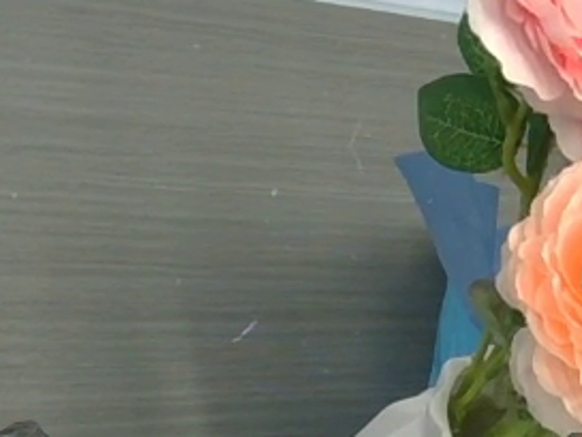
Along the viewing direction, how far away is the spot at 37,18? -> 71.6 centimeters
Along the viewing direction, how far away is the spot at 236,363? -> 59.9 centimeters
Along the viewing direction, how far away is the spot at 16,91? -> 67.1 centimeters
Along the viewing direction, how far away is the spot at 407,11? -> 87.0 centimeters
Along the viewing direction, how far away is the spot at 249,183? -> 69.0 centimeters
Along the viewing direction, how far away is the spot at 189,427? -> 56.2 centimeters
